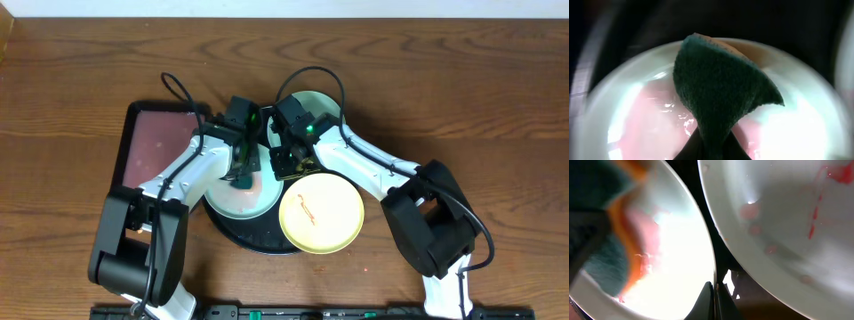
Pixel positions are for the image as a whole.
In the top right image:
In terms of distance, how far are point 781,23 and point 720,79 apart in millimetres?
64

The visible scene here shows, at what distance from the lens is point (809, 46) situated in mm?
100

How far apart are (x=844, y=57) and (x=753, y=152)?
94 millimetres

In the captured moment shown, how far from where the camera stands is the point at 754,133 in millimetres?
105

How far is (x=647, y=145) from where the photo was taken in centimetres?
10.9

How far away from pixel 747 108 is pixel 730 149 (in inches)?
0.84

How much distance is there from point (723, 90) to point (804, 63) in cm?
6.2

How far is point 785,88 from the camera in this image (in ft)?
0.322

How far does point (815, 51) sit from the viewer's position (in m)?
0.100

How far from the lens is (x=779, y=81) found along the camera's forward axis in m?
0.097

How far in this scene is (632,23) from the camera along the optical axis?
3.73 inches

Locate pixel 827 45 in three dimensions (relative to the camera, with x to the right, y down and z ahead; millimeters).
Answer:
(80, -24, 99)

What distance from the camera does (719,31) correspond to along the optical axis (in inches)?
3.82

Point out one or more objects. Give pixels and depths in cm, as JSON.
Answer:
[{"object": "green sponge", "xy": [720, 92], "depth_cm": 6.8}]

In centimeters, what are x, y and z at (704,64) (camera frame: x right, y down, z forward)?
(-0.4, -0.8, 6.8)
